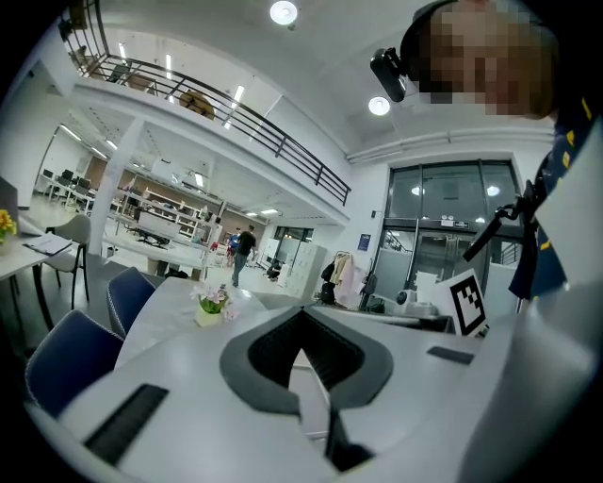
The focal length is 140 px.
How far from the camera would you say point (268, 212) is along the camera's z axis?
5.105 meters

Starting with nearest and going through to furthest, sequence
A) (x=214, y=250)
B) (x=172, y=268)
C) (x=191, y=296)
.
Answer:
(x=191, y=296)
(x=172, y=268)
(x=214, y=250)

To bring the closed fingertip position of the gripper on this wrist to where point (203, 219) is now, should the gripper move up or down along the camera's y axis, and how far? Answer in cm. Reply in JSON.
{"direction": "up", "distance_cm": 43.4}

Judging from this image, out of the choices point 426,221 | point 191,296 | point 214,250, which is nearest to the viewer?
point 191,296

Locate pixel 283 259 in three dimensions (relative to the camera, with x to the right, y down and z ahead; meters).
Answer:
(-0.720, 0.815, 5.765)

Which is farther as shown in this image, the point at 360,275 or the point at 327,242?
the point at 327,242

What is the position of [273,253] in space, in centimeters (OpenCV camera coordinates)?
(-113.9, 56.0, 592.5)

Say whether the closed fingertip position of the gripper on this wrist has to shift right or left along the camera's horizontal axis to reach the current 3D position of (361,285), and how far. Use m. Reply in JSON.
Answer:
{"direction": "right", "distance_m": 1.315}

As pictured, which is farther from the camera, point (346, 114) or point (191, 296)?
point (346, 114)

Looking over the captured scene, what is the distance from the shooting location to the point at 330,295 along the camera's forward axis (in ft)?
11.202

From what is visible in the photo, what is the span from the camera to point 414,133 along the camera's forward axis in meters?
2.804

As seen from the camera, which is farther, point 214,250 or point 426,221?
point 214,250

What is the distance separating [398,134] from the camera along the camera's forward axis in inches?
118.45

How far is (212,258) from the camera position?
4493 millimetres

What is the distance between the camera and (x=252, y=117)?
8.062 ft

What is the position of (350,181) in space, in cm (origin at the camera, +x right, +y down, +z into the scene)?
(171.0, -202.9, 459.4)

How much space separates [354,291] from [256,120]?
4607mm

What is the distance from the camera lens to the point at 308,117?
3385mm

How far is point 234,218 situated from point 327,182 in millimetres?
4465

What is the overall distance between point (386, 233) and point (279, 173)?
10.384 ft

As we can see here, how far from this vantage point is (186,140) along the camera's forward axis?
175.2cm

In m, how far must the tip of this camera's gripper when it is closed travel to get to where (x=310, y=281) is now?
4.335

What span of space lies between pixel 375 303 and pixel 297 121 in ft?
17.378

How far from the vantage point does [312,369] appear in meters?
0.419

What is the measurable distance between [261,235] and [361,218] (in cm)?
440.7

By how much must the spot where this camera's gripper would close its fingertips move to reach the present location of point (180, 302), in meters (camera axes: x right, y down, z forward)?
(-0.613, 0.261, 0.448)

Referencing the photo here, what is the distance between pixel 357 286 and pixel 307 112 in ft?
15.815
